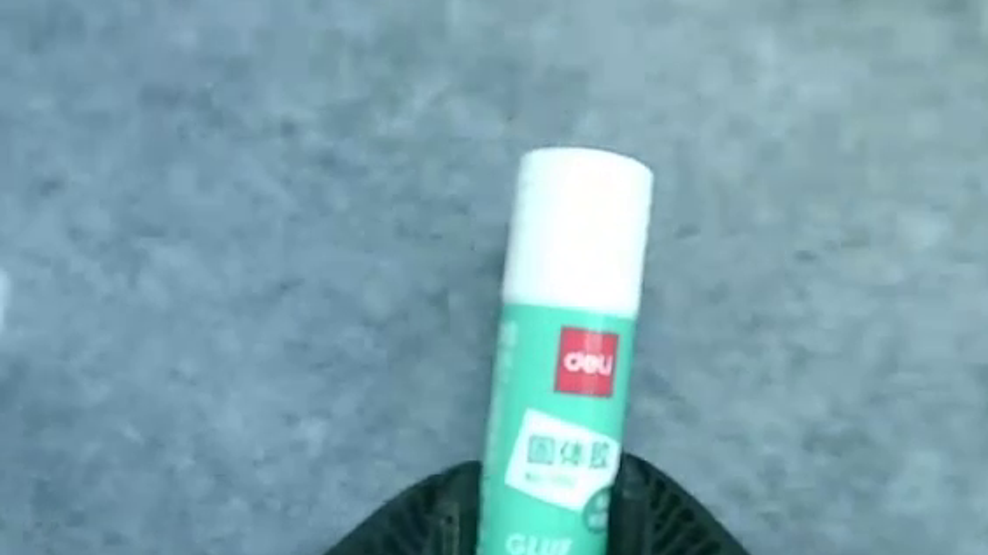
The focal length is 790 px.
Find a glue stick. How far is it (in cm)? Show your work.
Pixel: (582, 203)
Edges: (485, 444), (619, 460)
Apparent size = √((619 − 485)² + (460 − 444)²) = 135 px
True size ≈ 2.0 cm
Depth = focal length × true size / apparent size = 790 × 2.0 / 135 = 11.7 cm
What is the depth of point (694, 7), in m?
0.135
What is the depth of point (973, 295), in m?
0.134
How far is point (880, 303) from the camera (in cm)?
13.5
